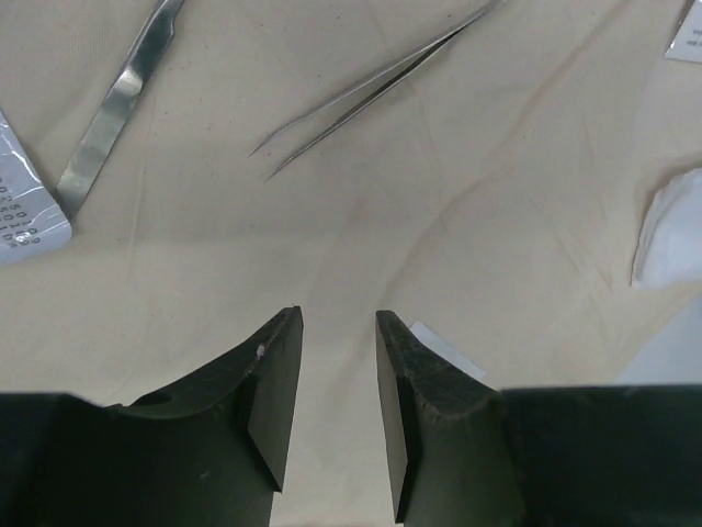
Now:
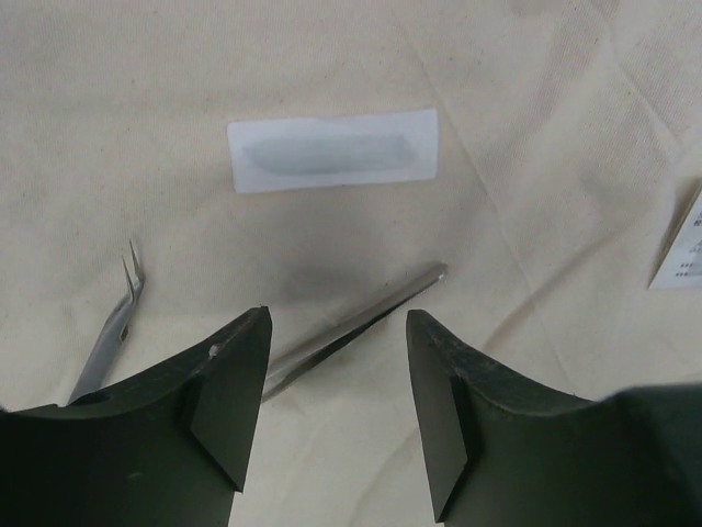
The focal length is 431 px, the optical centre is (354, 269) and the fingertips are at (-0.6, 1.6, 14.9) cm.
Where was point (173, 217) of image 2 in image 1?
out of view
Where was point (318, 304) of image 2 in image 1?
[397, 19]
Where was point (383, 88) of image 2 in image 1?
out of view
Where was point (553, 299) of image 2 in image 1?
[591, 54]
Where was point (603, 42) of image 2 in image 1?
out of view
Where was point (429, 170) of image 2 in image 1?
out of view
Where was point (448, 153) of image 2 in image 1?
out of view
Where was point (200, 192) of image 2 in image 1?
out of view
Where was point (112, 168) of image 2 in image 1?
out of view
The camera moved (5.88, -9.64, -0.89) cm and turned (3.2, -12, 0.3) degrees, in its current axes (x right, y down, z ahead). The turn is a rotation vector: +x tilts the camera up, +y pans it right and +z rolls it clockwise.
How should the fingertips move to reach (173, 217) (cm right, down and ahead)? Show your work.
In image 1: out of view, so can't triangulate
Depth by eye: about 15.0 cm
Right of the camera = (x - centre x) * depth / focal length = (173 - 354) * 15.0 / 431 = -6.3 cm
Down from the camera = (y - centre y) * depth / focal length = (217 - 269) * 15.0 / 431 = -1.8 cm
Offset = (right, down, depth) - fingertips = (-6.3, -1.8, 15.0) - (-0.6, 1.6, 14.9) = (-5.7, -3.4, 0.1) cm
Between the fingers? no
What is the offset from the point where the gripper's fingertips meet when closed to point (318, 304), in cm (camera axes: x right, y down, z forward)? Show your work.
In image 1: (397, 19)
Lens distortion: small
Without the rotation = (397, 19) rotated by (-3.2, 12, -0.3) degrees = (487, 40)
Parallax in y = 40 - 304 = -264 px
Pixels from centre = 40 - 269 = -229 px
Depth = (focal length * move down - pixels from centre * move ahead) / parallax = (431 * (-9.64) - (-229) * (-0.89)) / (-264) = (-4154.84 - 203.81) / (-264) = -4358.65 / (-264) = 16.5 cm
Right of the camera = (x - centre x) * depth / focal length = (318 - 354) * 16.5 / 431 = -1.4 cm
Down from the camera = (y - centre y) * depth / focal length = (304 - 269) * 16.5 / 431 = 1.3 cm
Offset = (right, down, depth) - fingertips = (-1.4, 1.3, 16.5) - (-0.6, 1.6, 14.9) = (-0.8, -0.3, 1.6) cm
Between the fingers? maybe
